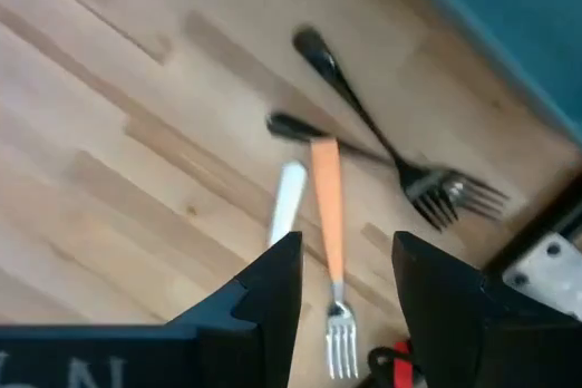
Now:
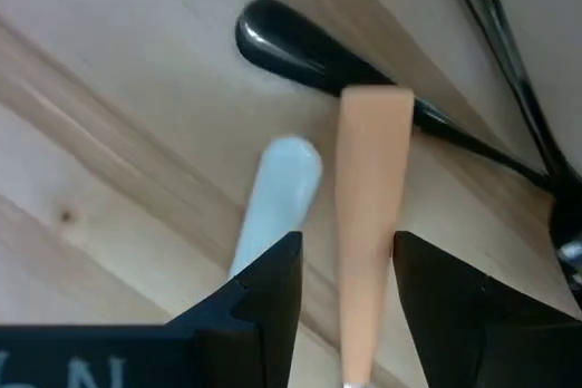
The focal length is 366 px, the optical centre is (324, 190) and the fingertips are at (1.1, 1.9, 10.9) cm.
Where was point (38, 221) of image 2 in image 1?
[178, 214]
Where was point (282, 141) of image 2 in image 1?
[289, 164]
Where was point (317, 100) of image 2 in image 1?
[302, 145]
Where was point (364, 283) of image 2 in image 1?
[335, 232]
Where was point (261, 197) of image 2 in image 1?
[283, 191]
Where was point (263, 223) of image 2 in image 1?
[284, 203]
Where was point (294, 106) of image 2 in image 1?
[293, 149]
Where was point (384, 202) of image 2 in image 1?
[334, 189]
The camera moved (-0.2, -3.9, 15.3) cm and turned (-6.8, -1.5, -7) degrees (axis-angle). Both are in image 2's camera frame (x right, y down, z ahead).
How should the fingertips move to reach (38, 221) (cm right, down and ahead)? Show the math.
Same point in image 1: (178, 214)
Lens distortion: small
Corrected for the turn = (178, 214) rotated by (6.8, 1.5, 7) degrees = (190, 153)
Disparity in x = 190 − 38 = 152 px
Pixels from centre = 190 − 324 = -134 px
Depth = (focal length × move right − pixels from centre × move ahead) / disparity = (366 × (-0.2) − (-134) × 15.3) / 152 = (-73.2 − (-2050.2)) / 152 = 1977 / 152 = 13.0 cm
Right of the camera = (x − centre x) × depth / focal length = (38 − 324) × 13.0 / 366 = -10.2 cm
Down from the camera = (y − centre y) × depth / focal length = (221 − 190) × 13.0 / 366 = 1.1 cm
Offset = (right, down, depth) − fingertips = (-10.2, 1.1, 13.0) − (1.1, 1.9, 10.9) = (-11.3, -0.8, 2.1) cm
Between the fingers? no
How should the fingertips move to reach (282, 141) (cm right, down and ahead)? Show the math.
Same point in image 1: (289, 164)
Lens distortion: small
Corrected for the turn = (289, 164) rotated by (6.8, 1.5, 7) degrees = (304, 116)
Disparity in y = 116 − 141 = -25 px
Pixels from centre = 116 − 190 = -74 px
Depth = (focal length × move down − pixels from centre × move ahead) / disparity = (366 × (-3.9) − (-74) × 15.3) / (-25) = (-1427.4 − (-1132.2)) / (-25) = -295.2 / (-25) = 11.8 cm
Right of the camera = (x − centre x) × depth / focal length = (282 − 324) × 11.8 / 366 = -1.4 cm
Down from the camera = (y − centre y) × depth / focal length = (141 − 190) × 11.8 / 366 = -1.6 cm
Offset = (right, down, depth) − fingertips = (-1.4, -1.6, 11.8) − (1.1, 1.9, 10.9) = (-2.5, -3.5, 0.9) cm
Between the fingers? no
